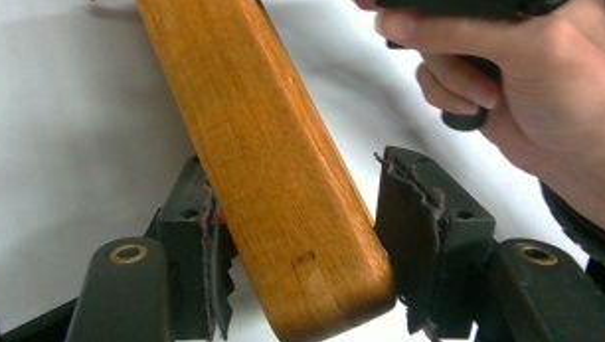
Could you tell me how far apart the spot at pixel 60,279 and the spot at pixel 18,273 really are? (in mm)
11 millimetres

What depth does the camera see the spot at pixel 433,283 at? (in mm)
81 millimetres, roughly.

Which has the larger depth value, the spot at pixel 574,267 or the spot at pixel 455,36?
The spot at pixel 455,36 is the more distant one.

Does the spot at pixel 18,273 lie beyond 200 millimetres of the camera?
No

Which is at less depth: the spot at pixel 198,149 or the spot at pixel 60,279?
Should be the spot at pixel 198,149.

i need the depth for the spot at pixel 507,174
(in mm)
It's 316 millimetres away.

